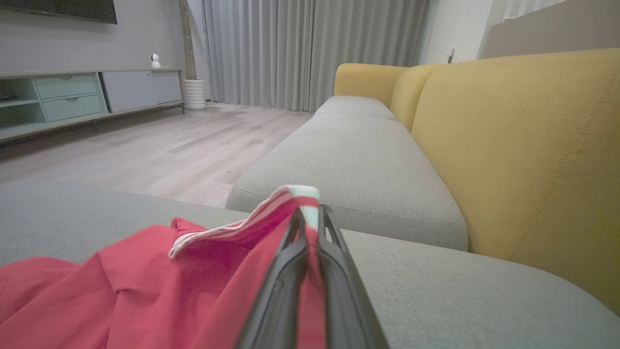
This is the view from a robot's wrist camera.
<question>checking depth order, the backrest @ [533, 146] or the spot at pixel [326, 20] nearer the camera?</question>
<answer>backrest @ [533, 146]</answer>
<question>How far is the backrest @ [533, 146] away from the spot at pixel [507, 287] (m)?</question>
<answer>0.276</answer>
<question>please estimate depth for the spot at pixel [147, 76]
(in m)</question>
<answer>2.203</answer>
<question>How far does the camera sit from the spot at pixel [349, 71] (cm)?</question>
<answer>251.5</answer>
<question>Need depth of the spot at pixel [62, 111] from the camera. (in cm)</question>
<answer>161.1</answer>
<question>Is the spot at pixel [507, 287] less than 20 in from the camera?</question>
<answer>yep</answer>
